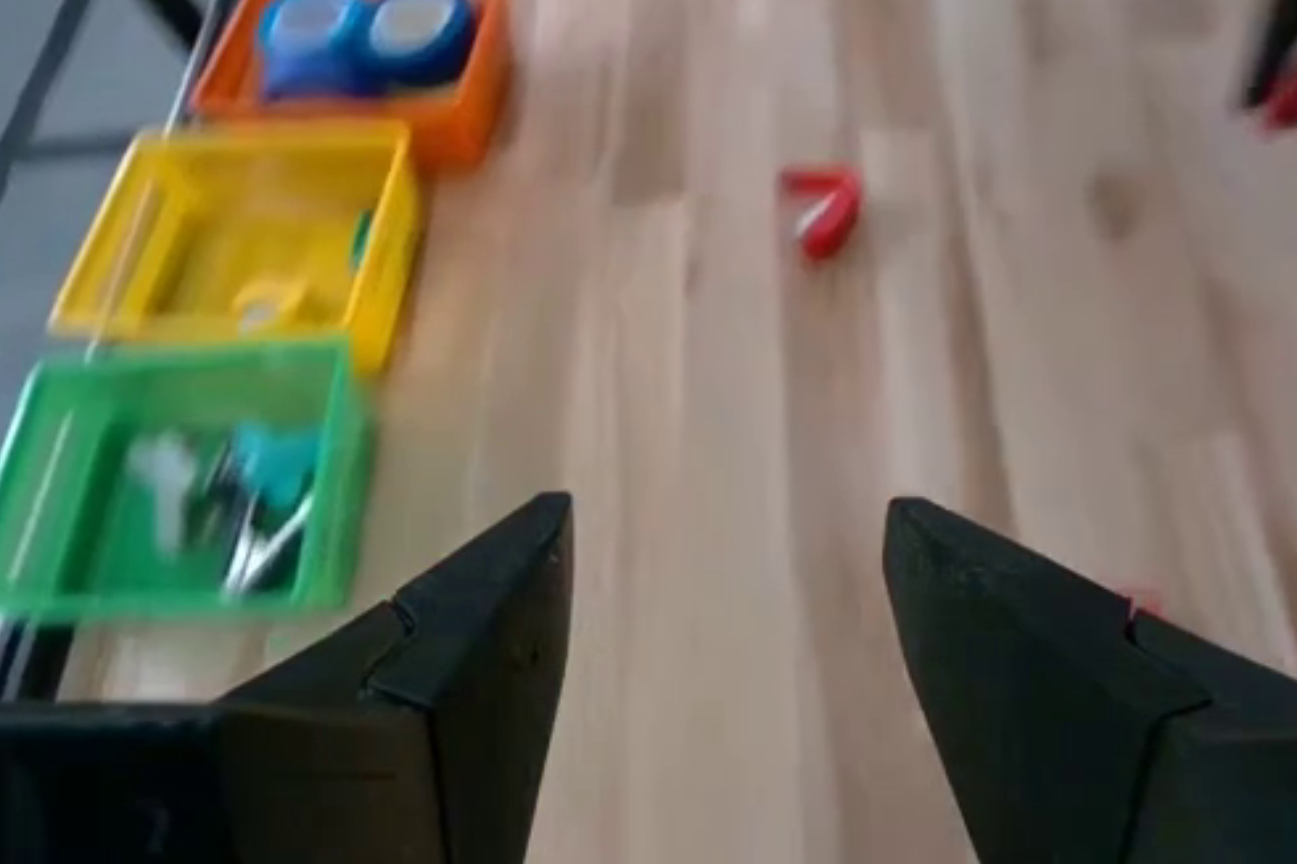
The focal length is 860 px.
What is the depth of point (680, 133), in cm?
45.0
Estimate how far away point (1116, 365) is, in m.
0.357
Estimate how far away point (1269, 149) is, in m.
0.388
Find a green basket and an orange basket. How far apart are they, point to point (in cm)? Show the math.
Green basket: pixel (64, 564), depth: about 37.4 cm
Orange basket: pixel (447, 114), depth: about 41.7 cm
Gap across the image: about 26.5 cm
Depth gap = 41.7 - 37.4 = 4.3 cm
Distance = sqrt(gap across the image^2 + depth gap^2) = sqrt(26.5^2 + 4.3^2) = 26.8 cm
